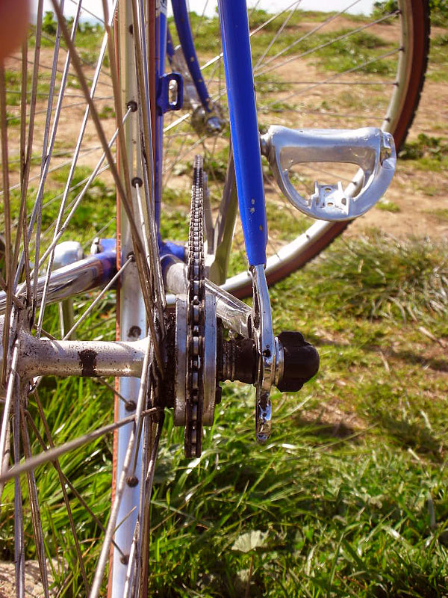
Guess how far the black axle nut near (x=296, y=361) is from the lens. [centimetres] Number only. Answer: 41.1
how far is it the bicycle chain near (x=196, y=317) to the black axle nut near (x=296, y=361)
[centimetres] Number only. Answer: 5.7
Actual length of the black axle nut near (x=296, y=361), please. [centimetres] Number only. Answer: 2.7
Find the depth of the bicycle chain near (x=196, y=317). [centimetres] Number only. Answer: 38.3
